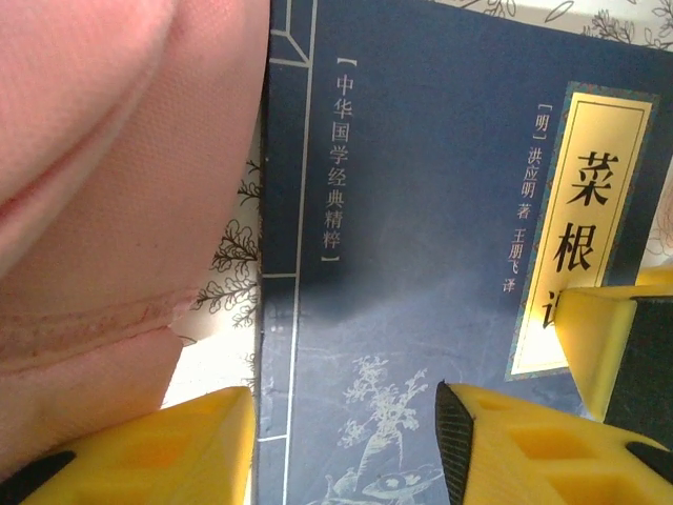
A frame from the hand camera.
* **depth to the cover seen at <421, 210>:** 115 mm.
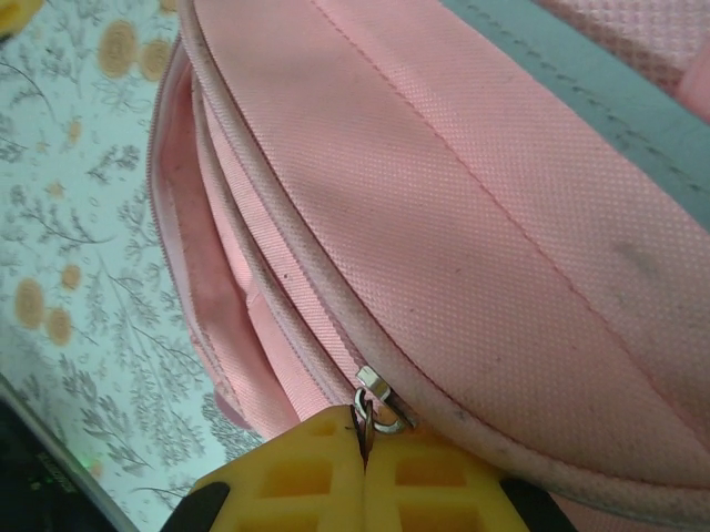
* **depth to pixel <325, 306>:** 82 mm.
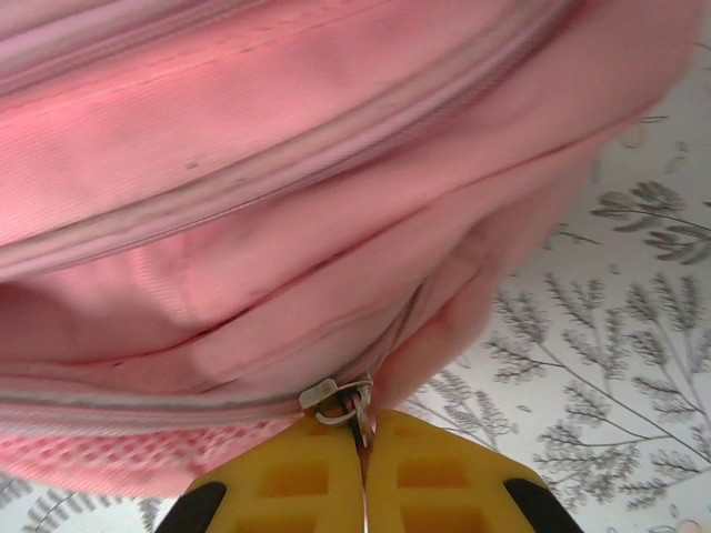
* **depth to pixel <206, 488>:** 62 mm.
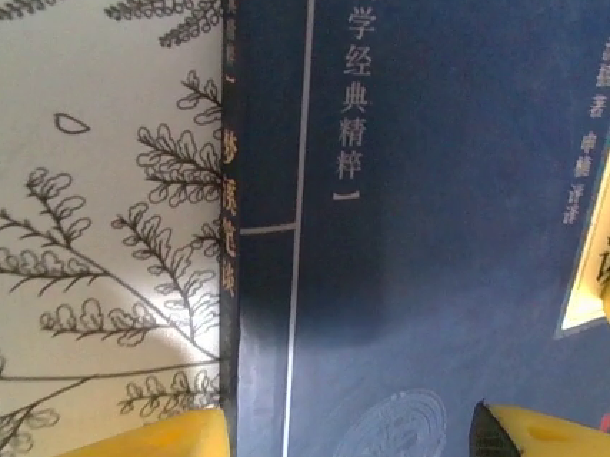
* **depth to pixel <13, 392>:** 84 mm.
